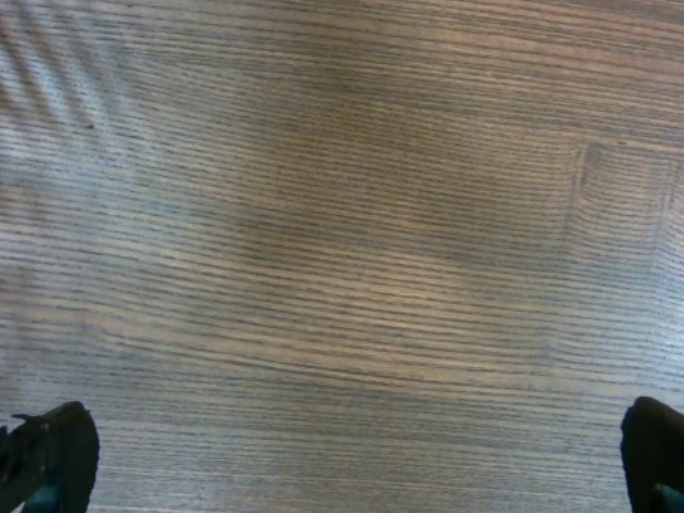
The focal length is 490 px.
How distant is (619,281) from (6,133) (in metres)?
0.222

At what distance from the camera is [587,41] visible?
17.0cm

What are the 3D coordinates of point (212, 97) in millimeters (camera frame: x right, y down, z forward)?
(-44, -54, 168)

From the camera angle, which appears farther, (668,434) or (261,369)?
(261,369)

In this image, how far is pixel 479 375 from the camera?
0.176 metres

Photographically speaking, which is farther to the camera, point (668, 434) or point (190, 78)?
point (190, 78)

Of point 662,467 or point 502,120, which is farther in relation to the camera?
point 502,120

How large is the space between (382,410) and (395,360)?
0.019 meters

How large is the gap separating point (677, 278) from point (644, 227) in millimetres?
24

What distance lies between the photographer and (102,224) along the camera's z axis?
16.9cm

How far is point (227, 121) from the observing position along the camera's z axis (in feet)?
0.552

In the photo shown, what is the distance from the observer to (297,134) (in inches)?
6.66

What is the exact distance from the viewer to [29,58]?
0.165 m

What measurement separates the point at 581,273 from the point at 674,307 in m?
0.040

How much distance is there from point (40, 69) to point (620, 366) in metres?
0.232

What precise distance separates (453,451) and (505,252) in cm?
7.6

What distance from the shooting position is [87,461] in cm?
9.4

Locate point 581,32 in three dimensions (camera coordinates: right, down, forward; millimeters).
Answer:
(87, -81, 169)

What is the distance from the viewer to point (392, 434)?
17.7 cm

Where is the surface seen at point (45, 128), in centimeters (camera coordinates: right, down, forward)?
(-9.9, -4.3, 16.7)

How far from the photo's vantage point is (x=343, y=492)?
0.583 feet
